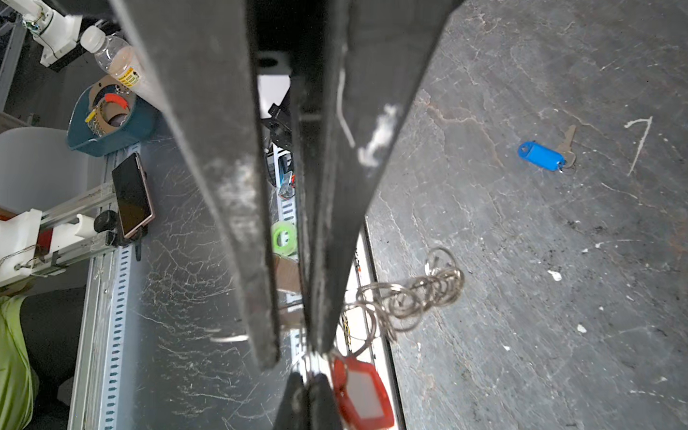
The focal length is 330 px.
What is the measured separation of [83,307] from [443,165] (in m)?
0.718

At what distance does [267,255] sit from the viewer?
6.4 cm

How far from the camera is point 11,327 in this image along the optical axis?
2.157ft

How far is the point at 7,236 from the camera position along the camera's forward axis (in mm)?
645

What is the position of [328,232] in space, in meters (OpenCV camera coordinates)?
(-0.004, 0.003, 0.067)

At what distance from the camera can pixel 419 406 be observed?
0.390 meters

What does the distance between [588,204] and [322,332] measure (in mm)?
418

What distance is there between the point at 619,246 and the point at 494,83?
0.233 meters

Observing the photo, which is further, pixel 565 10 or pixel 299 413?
pixel 565 10

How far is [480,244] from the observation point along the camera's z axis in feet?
1.359

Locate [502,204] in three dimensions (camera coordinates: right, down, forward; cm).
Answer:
(19.0, -1.3, 41.8)

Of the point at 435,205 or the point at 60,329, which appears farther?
the point at 60,329

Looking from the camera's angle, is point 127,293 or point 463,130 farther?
point 127,293

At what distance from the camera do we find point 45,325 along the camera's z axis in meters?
0.666

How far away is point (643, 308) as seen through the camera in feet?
1.162

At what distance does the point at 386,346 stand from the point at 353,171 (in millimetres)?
394

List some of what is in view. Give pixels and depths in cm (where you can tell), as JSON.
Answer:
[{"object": "blue plastic key", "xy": [540, 155], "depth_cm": 41.4}, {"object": "small plain silver key", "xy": [568, 143], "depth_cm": 41.3}, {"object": "keyring", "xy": [411, 296]}, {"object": "red plastic key", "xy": [361, 396], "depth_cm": 10.3}]

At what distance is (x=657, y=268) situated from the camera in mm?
359
